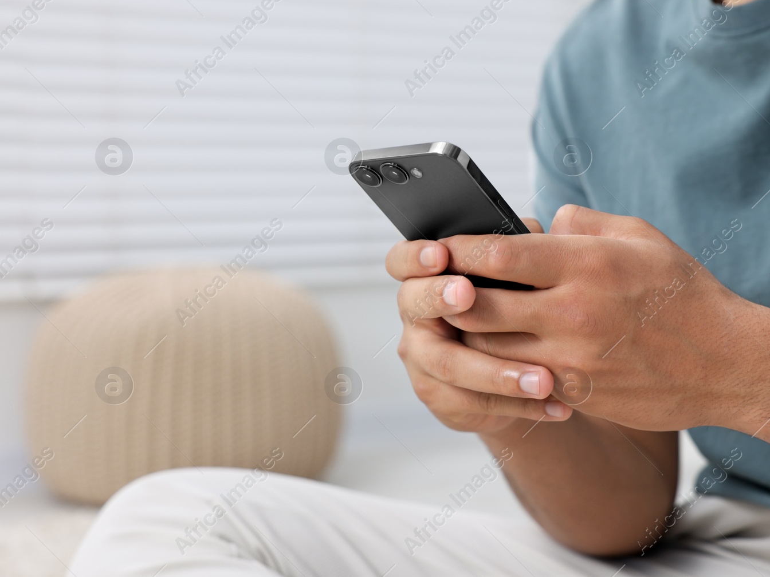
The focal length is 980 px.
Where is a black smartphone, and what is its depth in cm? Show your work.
Location: (435, 197)
Edges: (360, 151), (531, 287)
Apparent span = sqrt((531 - 360)**2 + (287 - 151)**2) = 218 px
Real span ~ 10.3 cm
Distance = focal length * real span / apparent span = 980 * 10.3 / 218 = 46.3 cm
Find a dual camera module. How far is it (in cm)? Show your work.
Location: (384, 172)
Edges: (353, 174), (423, 173)
Apparent span = sqrt((423 - 353)**2 + (174 - 173)**2) = 70 px
Real span ~ 3.3 cm
Distance = focal length * real span / apparent span = 980 * 3.3 / 70 = 46.2 cm
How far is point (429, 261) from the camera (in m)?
0.481
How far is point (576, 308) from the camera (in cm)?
44.7
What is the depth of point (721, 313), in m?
0.465
